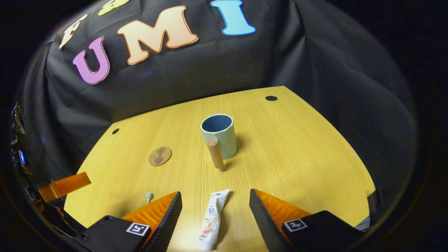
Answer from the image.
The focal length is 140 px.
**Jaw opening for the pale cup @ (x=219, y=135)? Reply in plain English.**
Side to side, the width of the pale cup @ (x=219, y=135) is about 6.8 centimeters.

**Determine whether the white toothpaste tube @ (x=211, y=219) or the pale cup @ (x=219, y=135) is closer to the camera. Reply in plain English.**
Between the white toothpaste tube @ (x=211, y=219) and the pale cup @ (x=219, y=135), the one more in the foreground is the white toothpaste tube.

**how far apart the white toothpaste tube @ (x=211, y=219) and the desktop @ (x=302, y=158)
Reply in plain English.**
Between the white toothpaste tube @ (x=211, y=219) and the desktop @ (x=302, y=158), the distance is 25.8 centimeters.

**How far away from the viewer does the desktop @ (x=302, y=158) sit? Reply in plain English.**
The distance between the lens and the desktop @ (x=302, y=158) is 27.7 centimeters.

